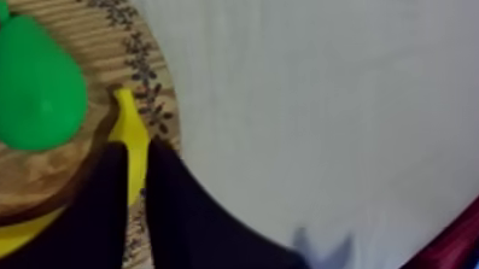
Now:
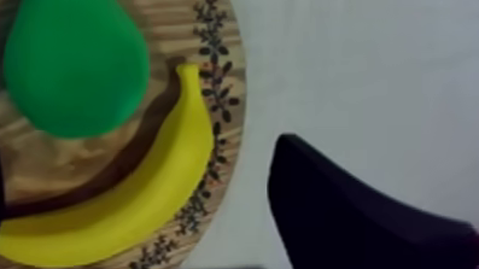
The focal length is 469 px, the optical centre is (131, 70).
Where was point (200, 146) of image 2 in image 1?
[141, 156]
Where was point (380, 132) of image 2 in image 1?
[319, 130]
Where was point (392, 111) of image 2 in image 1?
[327, 110]
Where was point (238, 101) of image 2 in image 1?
[171, 115]
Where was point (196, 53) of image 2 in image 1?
[129, 79]
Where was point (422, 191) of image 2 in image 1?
[378, 180]
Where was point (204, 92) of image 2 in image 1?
[140, 110]
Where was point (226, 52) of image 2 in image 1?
[154, 76]
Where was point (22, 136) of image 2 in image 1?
out of view
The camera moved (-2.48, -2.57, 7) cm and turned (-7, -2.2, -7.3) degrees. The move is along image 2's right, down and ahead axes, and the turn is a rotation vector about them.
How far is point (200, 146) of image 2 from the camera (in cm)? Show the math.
Same point in image 1: (141, 156)
Lens distortion: small
Without the rotation = (141, 156) rotated by (7, 2.2, 7.3) degrees = (151, 100)
Parallax in x = 151 - 200 = -49 px
Pixels from centre = 151 - 131 = 20 px
Depth = (focal length · move right - pixels from centre · move ahead) / parallax = (469 · (-2.48) - 20 · 7) / (-49) = (-1163.12 - 140) / (-49) = -1303.12 / (-49) = 26.6 cm
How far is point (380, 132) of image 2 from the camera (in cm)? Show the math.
Same point in image 1: (319, 130)
Lens distortion: too large to triangulate
Depth ≈ 39.6 cm
